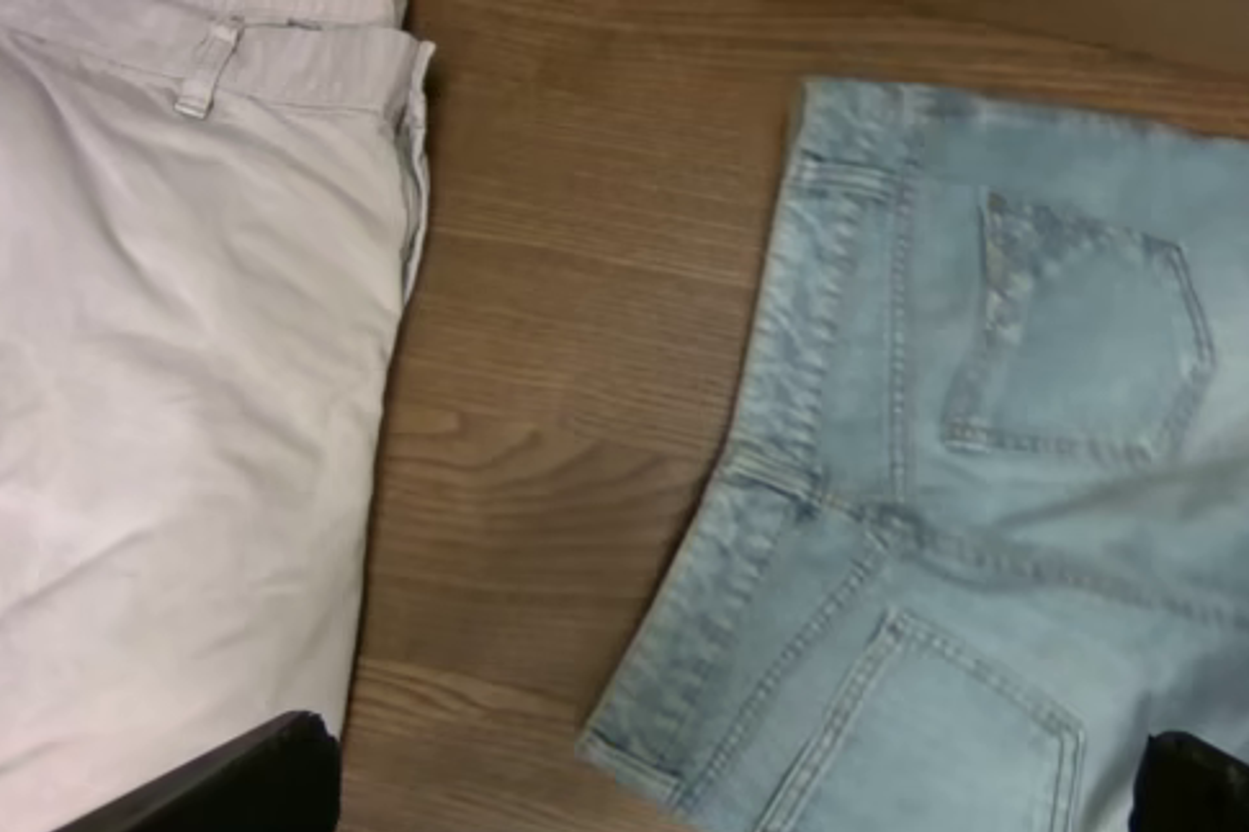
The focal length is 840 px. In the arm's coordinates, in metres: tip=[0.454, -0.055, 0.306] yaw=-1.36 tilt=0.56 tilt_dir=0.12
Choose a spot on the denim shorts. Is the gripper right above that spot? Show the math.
Denim shorts: pixel (1046, 464)
Where the gripper would land: (703, 601)
Gap right in the image ≈ 0.170 m
Gap up in the image ≈ 0.068 m
Image right, in the arm's axes = (cos(yaw), sin(yaw)) = (cos(-1.36), sin(-1.36)) = (0.209, -0.978)
Image up, in the arm's axes = (-sin(yaw), cos(yaw)) = (0.978, 0.209)
Move = gap right * image right + gap up * image up = 0.170 * (0.209, -0.978) + 0.068 * (0.978, 0.209) = (0.102, -0.152) m
Target = tip + move = (0.454, -0.055) + (0.102, -0.152) = (0.556, -0.207) m
Distance to move = sqrt(0.102^2 + (-0.152)^2) = 0.183 m
Lined up (within 0.02 m)? 0.183 >= 0.02, so no
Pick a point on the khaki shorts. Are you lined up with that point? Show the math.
Khaki shorts: pixel (148, 387)
Where the gripper would land: (703, 601)
Gap right in the image ≈ -0.240 m
Gap up in the image ≈ 0.092 m
Image right, in the arm's axes = (cos(yaw), sin(yaw)) = (cos(-1.36), sin(-1.36)) = (0.209, -0.978)
Image up, in the arm's axes = (-sin(yaw), cos(yaw)) = (0.978, 0.209)
Move = gap right * image right + gap up * image up = -0.240 * (0.209, -0.978) + 0.092 * (0.978, 0.209) = (0.040, 0.254) m
Target = tip + move = (0.454, -0.055) + (0.040, 0.254) = (0.494, 0.199) m
Distance to move = sqrt(0.040^2 + 0.254^2) = 0.257 m
Lined up (within 0.02 m)? 0.257 >= 0.02, so no
